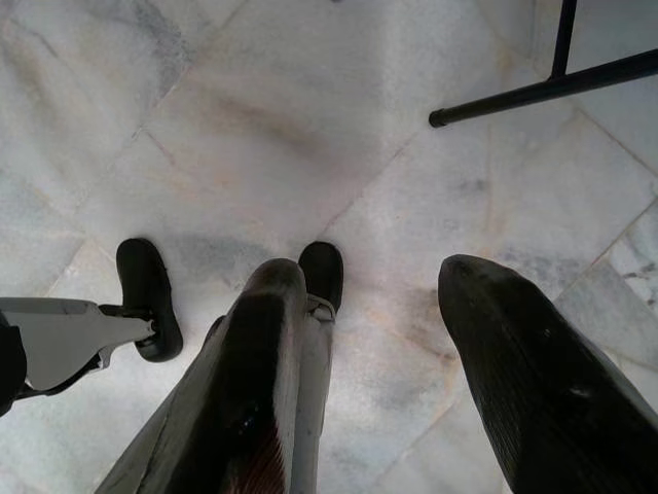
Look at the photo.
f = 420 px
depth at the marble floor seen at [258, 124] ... 63.0 centimetres
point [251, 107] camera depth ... 62.9 centimetres
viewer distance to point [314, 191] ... 63.0 centimetres
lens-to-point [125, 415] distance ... 67.2 centimetres
